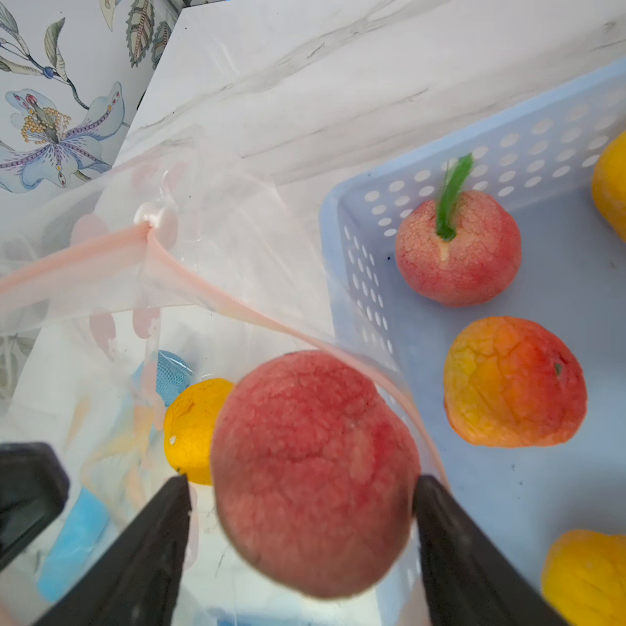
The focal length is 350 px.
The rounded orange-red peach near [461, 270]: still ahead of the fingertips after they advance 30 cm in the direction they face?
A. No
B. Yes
A

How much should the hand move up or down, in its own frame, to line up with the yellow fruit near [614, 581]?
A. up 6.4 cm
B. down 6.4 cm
B

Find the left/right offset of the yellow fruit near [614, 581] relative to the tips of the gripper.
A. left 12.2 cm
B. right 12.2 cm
B

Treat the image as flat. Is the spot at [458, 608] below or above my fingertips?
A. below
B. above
A

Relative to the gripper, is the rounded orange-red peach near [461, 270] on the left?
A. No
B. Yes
A

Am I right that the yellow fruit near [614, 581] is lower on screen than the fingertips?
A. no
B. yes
B

